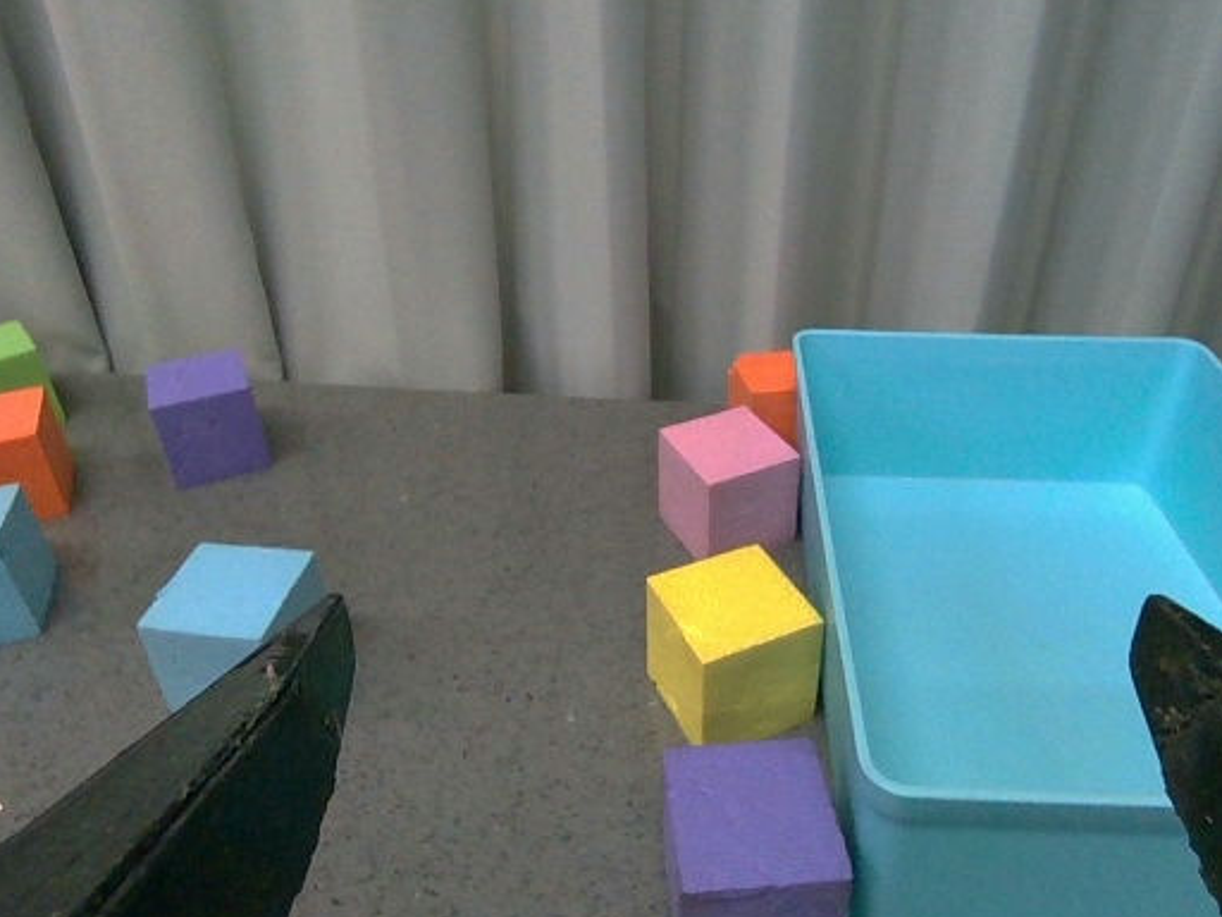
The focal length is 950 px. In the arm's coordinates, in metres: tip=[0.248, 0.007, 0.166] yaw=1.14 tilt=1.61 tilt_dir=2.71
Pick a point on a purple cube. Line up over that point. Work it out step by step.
Purple cube: at (757, 868)
Spot straight below the gripper: below the picture
Error right in the picture ~ 0.022 m
Error up in the picture ~ 0.126 m
Picture right, in the arm's axes = (cos(yaw), sin(yaw)) = (cos(1.14), sin(1.14)) = (0.418, 0.909)
Picture up, in the arm's axes = (-sin(yaw), cos(yaw)) = (-0.909, 0.418)
Move = error right * picture right + error up * picture up = 0.022 * (0.418, 0.909) + 0.126 * (-0.909, 0.418) = (-0.105, 0.073) m
Target = tip + move = (0.248, 0.007) + (-0.105, 0.073) = (0.143, 0.080) m
Length of the move = sqrt((-0.105)**2 + 0.073**2) = 0.128 m
Already lined up (within 0.02 m)? 0.128 >= 0.02, so no
